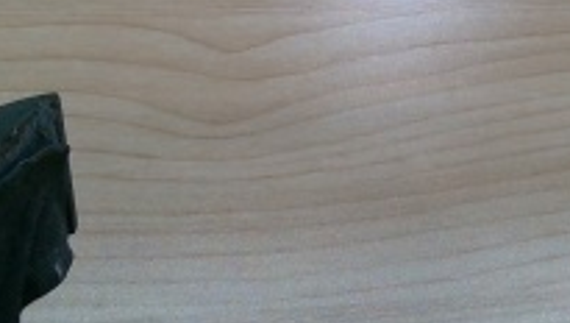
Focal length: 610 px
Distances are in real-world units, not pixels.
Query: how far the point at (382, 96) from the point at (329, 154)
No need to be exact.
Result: roughly 25mm
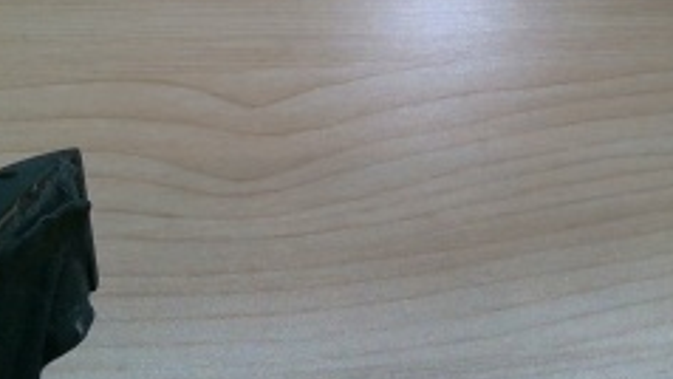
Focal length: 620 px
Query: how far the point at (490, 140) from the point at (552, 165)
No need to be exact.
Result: roughly 17mm
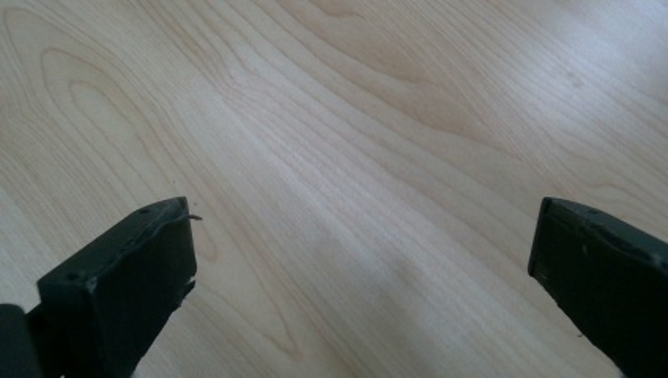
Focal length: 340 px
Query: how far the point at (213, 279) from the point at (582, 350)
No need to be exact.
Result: roughly 154mm
